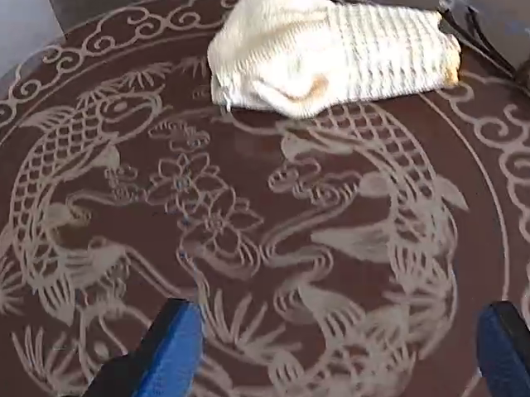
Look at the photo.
Input: I'd like to know the width of the cream knitted cloth. No need to be exact.
Output: 45 mm
Input: length the cream knitted cloth please
No need to be exact.
Output: 109 mm
